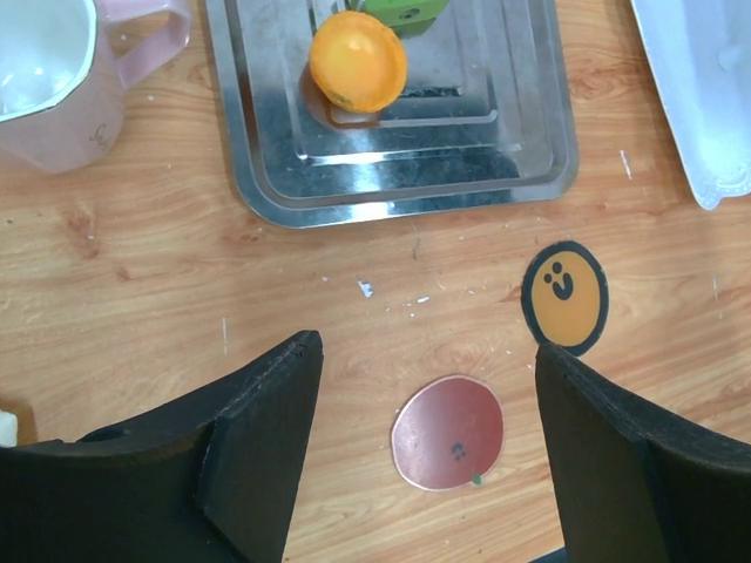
In the camera view, which side of the pink-handled mug, right or left, faces away from the gripper?
Answer:
left
If the image is split into two equal columns numbered 0 and 1 from the right, which holds the pink-handled mug, column 0 or column 1?
Answer:
column 1
